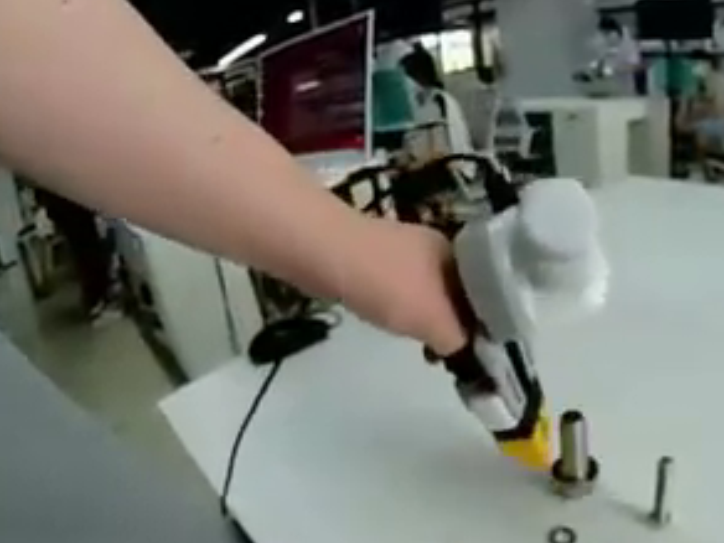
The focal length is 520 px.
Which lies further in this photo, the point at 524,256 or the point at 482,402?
the point at 482,402

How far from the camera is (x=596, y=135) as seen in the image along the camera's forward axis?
3.66 metres

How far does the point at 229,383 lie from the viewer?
0.64 meters

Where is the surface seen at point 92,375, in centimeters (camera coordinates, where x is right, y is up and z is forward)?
(-161.1, -52.9, 275.4)

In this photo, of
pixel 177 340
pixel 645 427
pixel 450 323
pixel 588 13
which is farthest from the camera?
pixel 588 13

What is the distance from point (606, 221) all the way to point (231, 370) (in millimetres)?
712

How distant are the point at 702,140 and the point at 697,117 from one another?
221 mm

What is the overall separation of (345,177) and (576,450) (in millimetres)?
599

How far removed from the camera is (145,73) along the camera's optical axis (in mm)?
208

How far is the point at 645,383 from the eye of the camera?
435 mm

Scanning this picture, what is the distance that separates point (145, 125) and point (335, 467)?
33.3 cm

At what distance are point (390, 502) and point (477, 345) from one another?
17.2 cm

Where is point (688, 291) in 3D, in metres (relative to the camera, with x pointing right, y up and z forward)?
(0.416, -0.017, 0.584)

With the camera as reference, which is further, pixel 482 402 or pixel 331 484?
pixel 331 484

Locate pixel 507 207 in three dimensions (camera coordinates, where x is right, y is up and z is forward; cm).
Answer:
(7.6, 3.5, 27.2)

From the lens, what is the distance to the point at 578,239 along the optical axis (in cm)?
23.8

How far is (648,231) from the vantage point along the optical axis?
0.82 m

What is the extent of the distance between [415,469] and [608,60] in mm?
5859

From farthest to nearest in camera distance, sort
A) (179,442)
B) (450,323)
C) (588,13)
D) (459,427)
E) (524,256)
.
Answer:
(588,13) > (179,442) > (459,427) > (450,323) > (524,256)

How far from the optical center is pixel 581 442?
31.9 centimetres

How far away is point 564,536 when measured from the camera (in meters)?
0.30

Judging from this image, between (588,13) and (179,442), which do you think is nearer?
(179,442)

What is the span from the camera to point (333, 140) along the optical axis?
89.5cm
